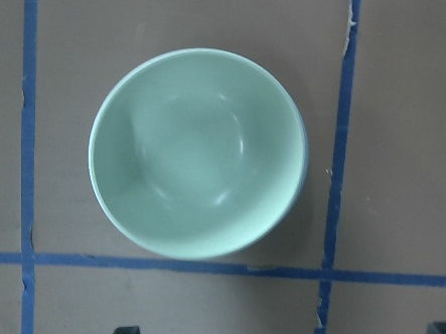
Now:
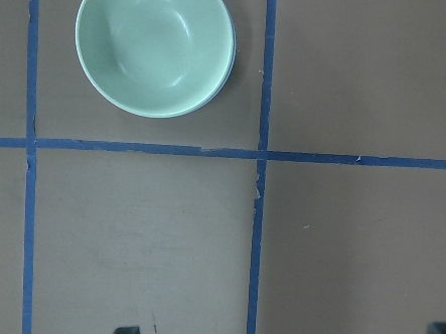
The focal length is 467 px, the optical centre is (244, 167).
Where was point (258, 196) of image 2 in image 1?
[319, 325]
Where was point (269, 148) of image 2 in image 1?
[336, 266]
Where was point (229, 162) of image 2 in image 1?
[283, 284]
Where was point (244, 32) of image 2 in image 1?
[308, 121]
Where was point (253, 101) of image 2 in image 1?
[317, 208]
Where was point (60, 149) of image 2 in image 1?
[66, 266]
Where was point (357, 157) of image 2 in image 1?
out of view
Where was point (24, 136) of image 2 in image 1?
[19, 250]
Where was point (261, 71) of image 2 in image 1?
[328, 172]
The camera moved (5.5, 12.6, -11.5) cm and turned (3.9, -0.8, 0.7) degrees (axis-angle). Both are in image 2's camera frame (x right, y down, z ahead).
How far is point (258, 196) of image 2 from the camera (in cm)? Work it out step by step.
In image 1: (319, 325)
Lens distortion: small
Corrected for the turn = (319, 325) rotated by (-3.9, 0.8, -0.7) degrees = (330, 361)
Disparity in y = 361 - 196 = 165 px
Pixels from centre = 361 - 167 = 194 px
Depth = (focal length · move down - pixels from centre · move ahead) / disparity = (467 · 12.6 - 194 · (-11.5)) / 165 = (5884.2 - (-2231)) / 165 = 8115.2 / 165 = 49.2 cm
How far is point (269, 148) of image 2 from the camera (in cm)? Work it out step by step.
In image 1: (336, 266)
Lens distortion: small
Corrected for the turn = (336, 266) rotated by (-3.9, 0.8, -0.7) degrees = (346, 299)
Disparity in y = 299 - 148 = 151 px
Pixels from centre = 299 - 167 = 132 px
Depth = (focal length · move down - pixels from centre · move ahead) / disparity = (467 · 12.6 - 132 · (-11.5)) / 151 = (5884.2 - (-1518)) / 151 = 7402.2 / 151 = 49.0 cm
